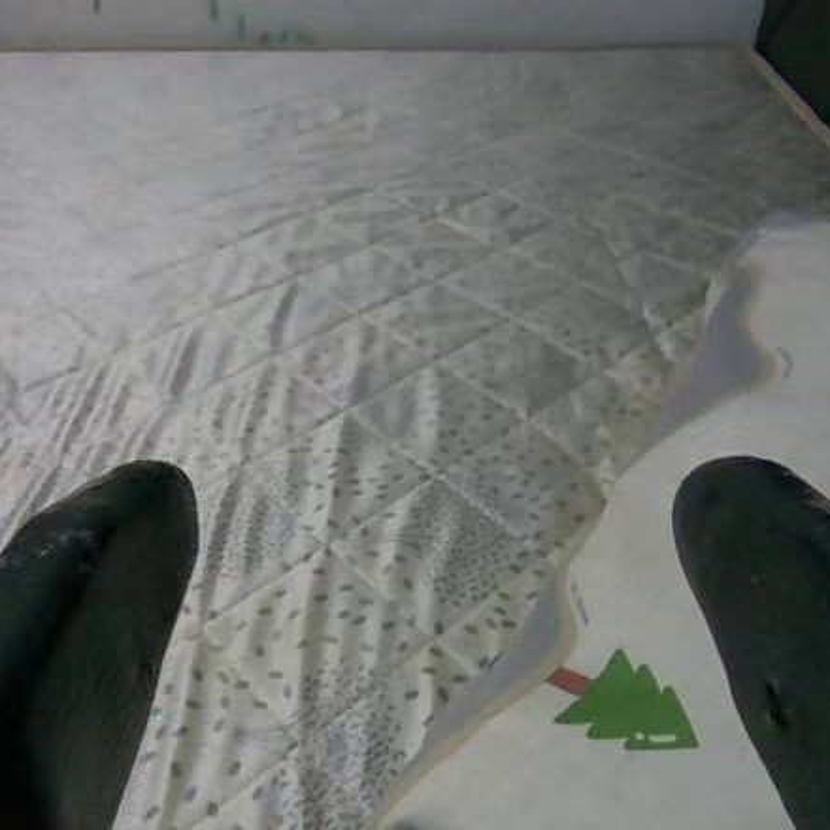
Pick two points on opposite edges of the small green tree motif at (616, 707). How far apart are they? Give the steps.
Real span: about 3.6 cm
Edge pixels: (587, 681), (662, 749)
Span in the image = sqrt((662 - 587)^2 + (749 - 681)^2) = 101 px
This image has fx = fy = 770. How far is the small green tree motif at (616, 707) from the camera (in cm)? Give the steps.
Distance = focal length * real span / span in the image = 770 * 3.6 / 101 = 27.4 cm
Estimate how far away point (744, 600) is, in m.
0.085
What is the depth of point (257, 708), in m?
0.425
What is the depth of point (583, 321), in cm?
68.0
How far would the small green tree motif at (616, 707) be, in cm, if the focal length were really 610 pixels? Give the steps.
Distance = focal length * real span / span in the image = 610 * 3.6 / 101 = 21.7 cm
